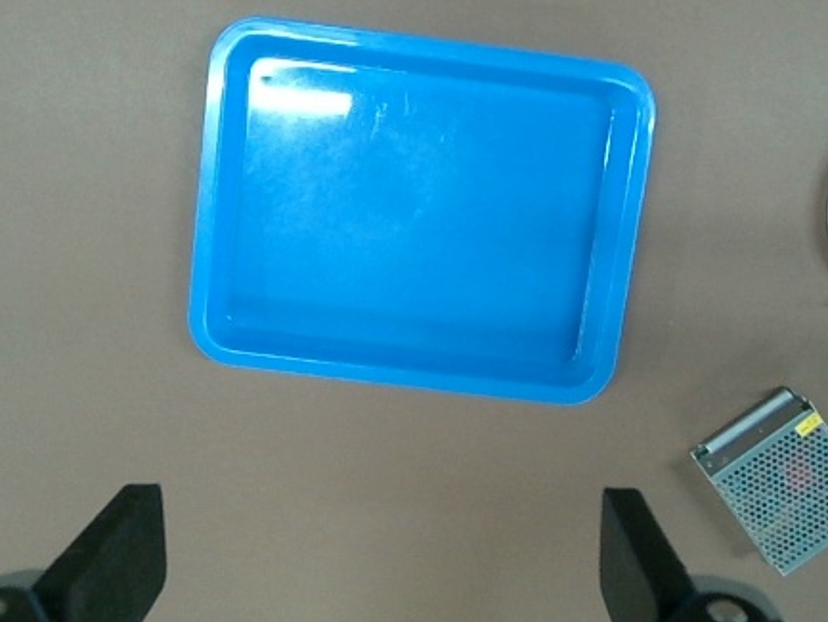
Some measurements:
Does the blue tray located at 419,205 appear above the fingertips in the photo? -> Yep
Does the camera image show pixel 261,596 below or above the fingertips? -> Below
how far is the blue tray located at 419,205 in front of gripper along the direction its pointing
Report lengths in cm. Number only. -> 43.3
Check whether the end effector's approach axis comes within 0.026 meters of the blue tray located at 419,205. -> Nope
